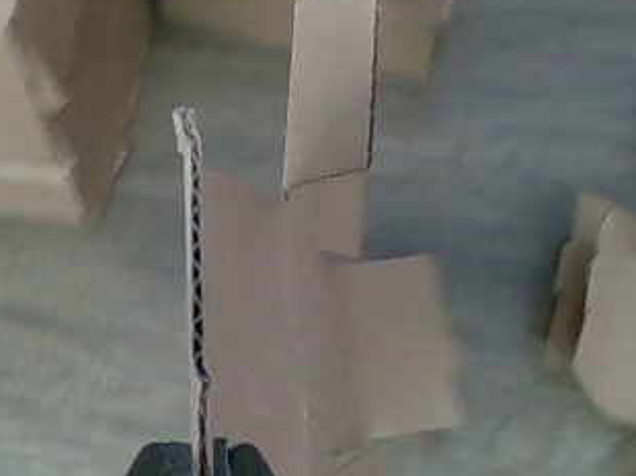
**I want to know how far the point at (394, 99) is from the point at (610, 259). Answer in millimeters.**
Approx. 155 mm

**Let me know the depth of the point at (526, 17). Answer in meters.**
Approx. 0.536 m

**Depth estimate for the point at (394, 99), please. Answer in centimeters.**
Approx. 51.0 cm

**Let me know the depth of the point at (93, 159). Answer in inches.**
Approx. 17.5 in

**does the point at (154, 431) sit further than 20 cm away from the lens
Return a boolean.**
True

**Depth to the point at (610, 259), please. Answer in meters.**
Approx. 0.450 m

